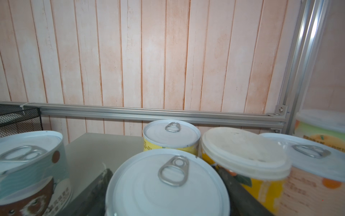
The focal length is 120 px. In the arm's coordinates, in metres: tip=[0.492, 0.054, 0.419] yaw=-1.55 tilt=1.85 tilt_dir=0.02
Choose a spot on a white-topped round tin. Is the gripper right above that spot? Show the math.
White-topped round tin: at (142, 196)
Going straight down, the gripper lands at: (162, 174)
Offset right in the picture ≈ -0.012 m
Offset up in the picture ≈ -0.025 m
Picture right, in the arm's axes = (cos(yaw), sin(yaw)) = (cos(-1.55), sin(-1.55)) = (0.021, -1.000)
Picture up, in the arm's axes = (-sin(yaw), cos(yaw)) = (1.000, 0.021)
Move = offset right × picture right + offset up × picture up = -0.012 × (0.021, -1.000) + (-0.025) × (1.000, 0.021) = (-0.025, 0.011) m
Target = tip + move = (0.492, 0.054) + (-0.025, 0.011) = (0.467, 0.065) m
Length of the move = √((-0.025)² + 0.011²) = 0.027 m
Lined up (within 0.02 m)? 0.027 ≥ 0.02, so no
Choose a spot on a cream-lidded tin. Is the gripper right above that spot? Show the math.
Cream-lidded tin: at (242, 149)
Going straight down, the gripper lands at: (162, 174)
Offset right in the picture ≈ 0.065 m
Offset up in the picture ≈ 0.007 m
Picture right, in the arm's axes = (cos(yaw), sin(yaw)) = (cos(-1.55), sin(-1.55)) = (0.021, -1.000)
Picture up, in the arm's axes = (-sin(yaw), cos(yaw)) = (1.000, 0.021)
Move = offset right × picture right + offset up × picture up = 0.065 × (0.021, -1.000) + 0.007 × (1.000, 0.021) = (0.008, -0.065) m
Target = tip + move = (0.492, 0.054) + (0.008, -0.065) = (0.500, -0.011) m
Length of the move = √(0.008² + (-0.065)²) = 0.065 m
Lined up (within 0.02 m)? 0.065 ≥ 0.02, so no
